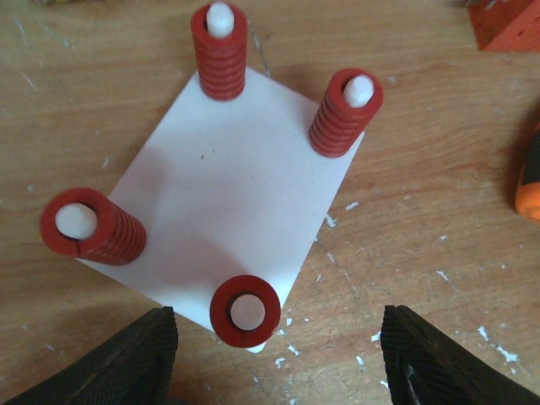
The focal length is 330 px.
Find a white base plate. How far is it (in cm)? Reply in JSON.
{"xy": [229, 190], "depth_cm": 20.2}
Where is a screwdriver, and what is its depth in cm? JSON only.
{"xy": [527, 196], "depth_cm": 21.7}
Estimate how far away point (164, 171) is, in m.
0.200
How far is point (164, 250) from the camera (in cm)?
18.8
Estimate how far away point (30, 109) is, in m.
0.215
